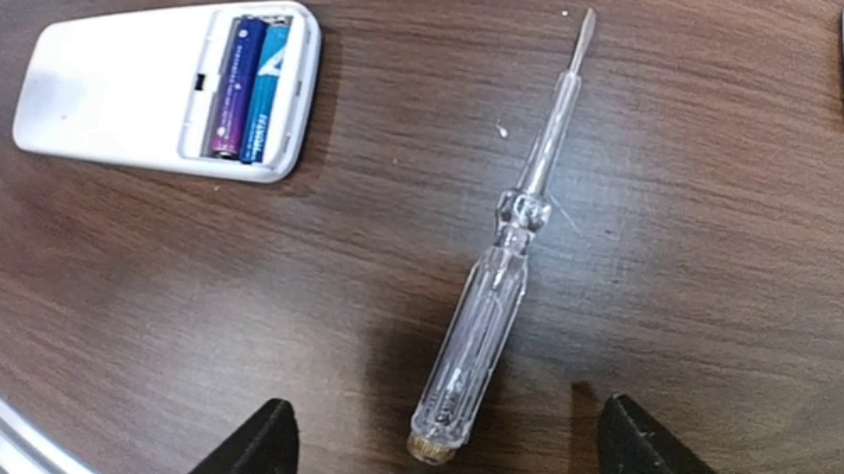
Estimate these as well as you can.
**After rotating the frame by 180°, which direction from the screwdriver at <484, 315>, right or left, would you look to find the blue battery at <276, 34>?
A: right
B: left**
A: right

**Starting at the purple battery at <240, 69> in the picture, which direction, left or right, leads horizontally to the screwdriver at <484, 315>?
A: left
B: right**
B: right

**Which sideways error, left or right from the camera's view, does the blue battery at <276, 34> have when the gripper is the reference?
A: left
B: right**
A: left

**Which way should the purple battery at <240, 69> slide to reach the farther side edge of the photo, left or right?
A: right
B: left**
A: right

